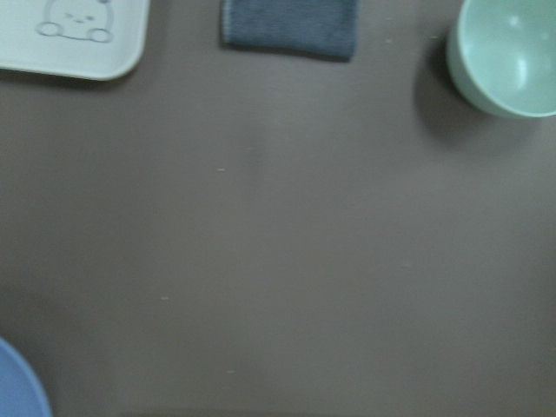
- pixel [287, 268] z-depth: 35.7 cm
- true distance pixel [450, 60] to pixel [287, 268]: 23.4 cm
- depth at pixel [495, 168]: 38.7 cm
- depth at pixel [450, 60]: 35.6 cm
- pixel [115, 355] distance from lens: 33.4 cm
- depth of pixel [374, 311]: 36.6 cm
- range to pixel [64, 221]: 33.5 cm
